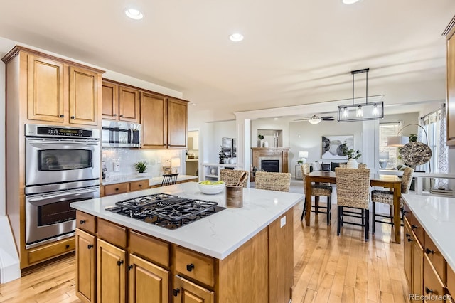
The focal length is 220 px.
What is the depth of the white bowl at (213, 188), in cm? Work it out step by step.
Edges: (198, 187), (224, 188)
True size: about 24.5 cm
Apparent size = sqrt((224 - 198)^2 + (188 - 187)^2) = 26 px
Depth = focal length * true size / apparent size = 220 * 24.5 / 26 = 207.3 cm
